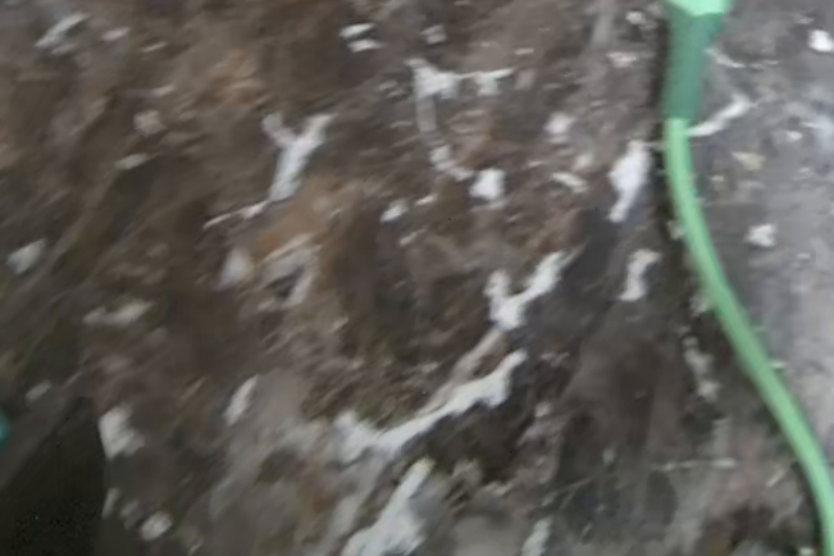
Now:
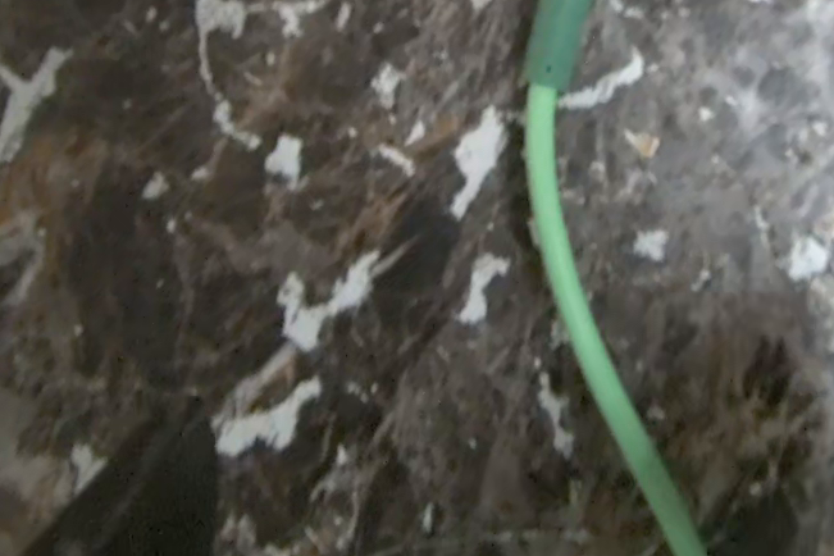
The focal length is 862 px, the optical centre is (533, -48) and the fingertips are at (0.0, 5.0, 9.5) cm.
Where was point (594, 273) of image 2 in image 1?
[725, 260]
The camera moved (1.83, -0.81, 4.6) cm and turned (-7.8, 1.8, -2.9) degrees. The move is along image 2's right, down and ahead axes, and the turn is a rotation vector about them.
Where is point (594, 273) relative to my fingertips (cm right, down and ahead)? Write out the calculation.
In image 1: (725, 260)
Lens distortion: small
Corrected for the turn = (725, 260) rotated by (7.8, -1.8, 2.9) degrees = (678, 140)
Disparity in y = 140 − 273 = -133 px
Pixels from centre = 140 − (-48) = 188 px
Depth = (focal length × move down − pixels from centre × move ahead) ÷ disparity = (862 × (-0.81) − 188 × 4.6) ÷ (-133) = (-698.22 − 864.8) ÷ (-133) = -1563.02 ÷ (-133) = 11.8 cm
Right of the camera ≈ 0.8 cm
Down from the camera ≈ 4.1 cm
Offset = (right, down, depth) − fingertips = (0.8, 4.1, 11.8) − (0.0, 5.0, 9.5) = (0.8, -0.9, 2.3) cm
Would closing now pinch that exact spot? no
